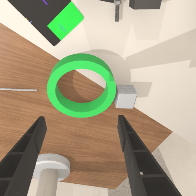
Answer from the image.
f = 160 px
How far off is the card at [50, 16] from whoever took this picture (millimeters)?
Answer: Estimated at 192 millimeters.
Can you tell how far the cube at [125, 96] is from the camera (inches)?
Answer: It's about 9.4 inches away.
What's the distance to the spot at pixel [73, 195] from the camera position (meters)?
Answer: About 0.484 meters.
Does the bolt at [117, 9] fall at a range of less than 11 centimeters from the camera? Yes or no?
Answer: no
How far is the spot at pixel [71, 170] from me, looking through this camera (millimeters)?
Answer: 401 millimeters, roughly.
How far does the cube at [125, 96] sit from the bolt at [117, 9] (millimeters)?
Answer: Straight line: 113 millimeters.
